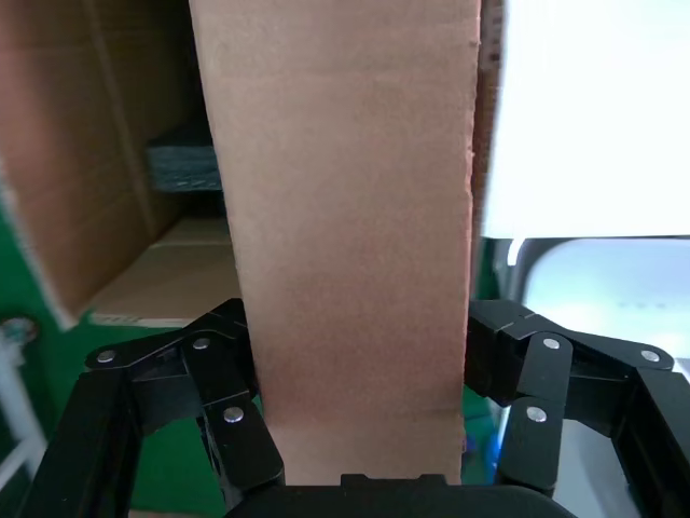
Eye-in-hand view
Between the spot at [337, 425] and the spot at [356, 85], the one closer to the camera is the spot at [356, 85].
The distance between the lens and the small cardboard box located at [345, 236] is 108 millimeters.
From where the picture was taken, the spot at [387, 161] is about 102 millimeters away.
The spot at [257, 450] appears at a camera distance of 84 millimeters.
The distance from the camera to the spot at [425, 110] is 99 millimeters.
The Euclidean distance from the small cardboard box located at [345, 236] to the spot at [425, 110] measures 32 millimeters.
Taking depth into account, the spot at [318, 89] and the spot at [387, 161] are 21 millimeters apart.
